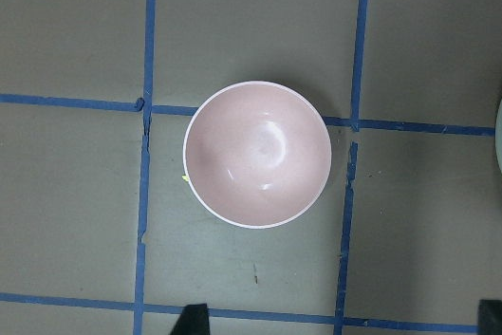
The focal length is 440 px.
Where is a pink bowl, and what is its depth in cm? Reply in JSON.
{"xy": [258, 145], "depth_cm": 50.3}
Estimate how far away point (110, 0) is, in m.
0.49
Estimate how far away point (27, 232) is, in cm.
51.9
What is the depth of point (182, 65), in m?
0.50
